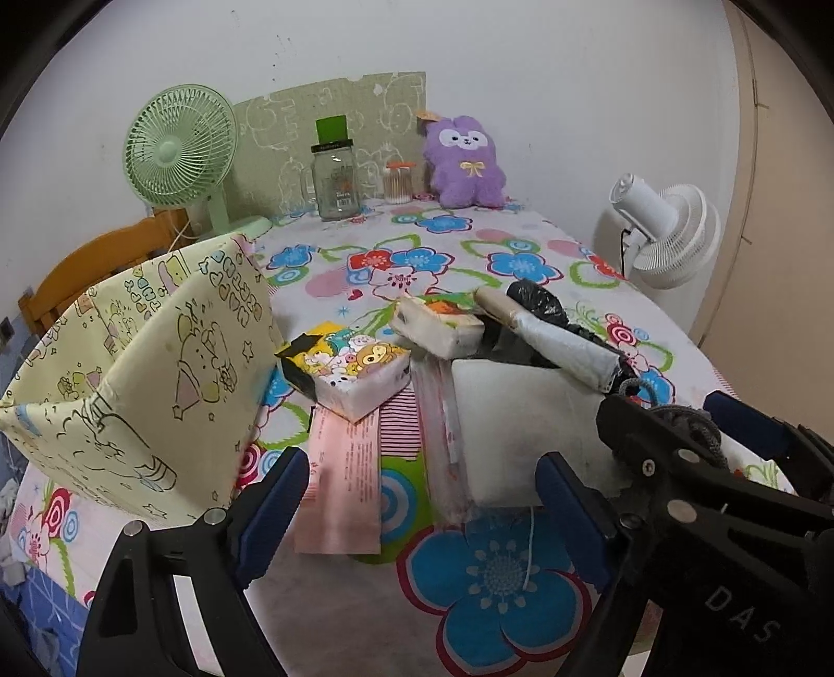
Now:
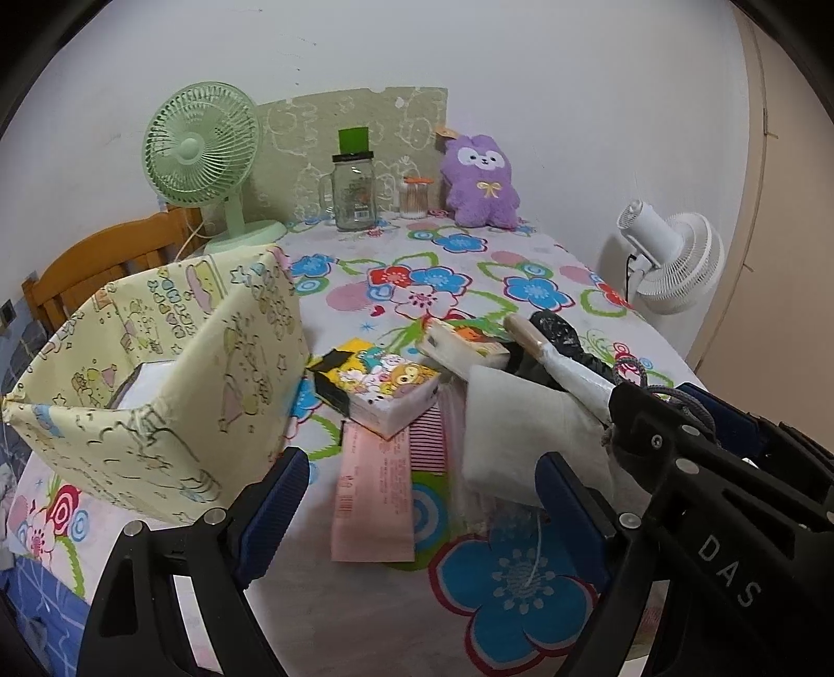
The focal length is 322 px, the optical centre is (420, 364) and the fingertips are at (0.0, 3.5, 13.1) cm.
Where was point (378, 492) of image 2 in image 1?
[342, 479]
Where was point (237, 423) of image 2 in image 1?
[194, 410]
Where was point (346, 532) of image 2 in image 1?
[310, 522]
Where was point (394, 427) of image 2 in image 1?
[361, 409]
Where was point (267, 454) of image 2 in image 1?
[234, 443]
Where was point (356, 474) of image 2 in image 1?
[320, 461]
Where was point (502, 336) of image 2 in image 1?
[476, 308]
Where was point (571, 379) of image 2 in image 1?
[553, 347]
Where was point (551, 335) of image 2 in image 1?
[531, 305]
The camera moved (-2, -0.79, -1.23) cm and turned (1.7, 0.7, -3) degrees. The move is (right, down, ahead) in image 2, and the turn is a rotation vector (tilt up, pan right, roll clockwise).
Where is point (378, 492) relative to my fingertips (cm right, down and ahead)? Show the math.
Match in image 1: (342, 479)
Lens distortion: small
With the camera's turn undone = (342, 479) rotated by (-1.7, -0.7, 3) degrees = (331, 486)
Shift in x = 331 - 378 = -47 px
Pixels from centre = 331 - 420 = -89 px
Depth = (focal length · move right - pixels from centre · move ahead) / shift = (322 · (-2) - (-89) · (-1.23)) / (-47) = (-644 - 109.47) / (-47) = -753.47 / (-47) = 16.0 cm
Right of the camera ≈ -2.3 cm
Down from the camera ≈ 6.8 cm
Offset = (right, down, depth) - fingertips = (-2.3, 6.8, 16.0) - (0.0, 3.5, 13.1) = (-2.3, 3.3, 2.9) cm
Between the fingers? no
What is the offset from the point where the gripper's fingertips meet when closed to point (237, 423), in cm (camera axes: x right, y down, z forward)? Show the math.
Match in image 1: (194, 410)
Lens distortion: too large to triangulate
Estimated depth ≈ 12.5 cm
Right of the camera ≈ -8.1 cm
Down from the camera ≈ 2.6 cm
Offset = (right, down, depth) - fingertips = (-8.1, 2.6, 12.5) - (0.0, 3.5, 13.1) = (-8.1, -0.9, -0.6) cm
Between the fingers? no
